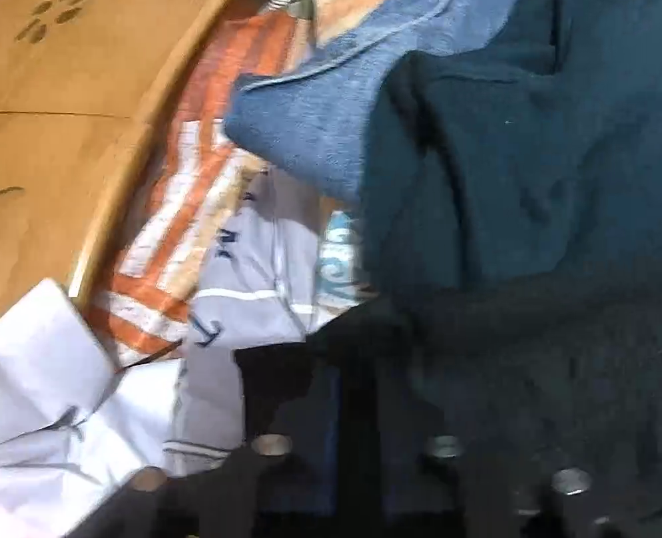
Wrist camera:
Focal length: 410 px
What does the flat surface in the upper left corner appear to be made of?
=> It appears to be made of wood.
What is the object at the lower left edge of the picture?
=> It is a crumpled piece of white fabric.
distance pixel (355, 168) and the spot near (46, 87)
=> ~0.225 m
Find the distance between pixel (399, 127) and the camera.
=> ~0.116 m
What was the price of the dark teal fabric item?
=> The photo cannot show that.
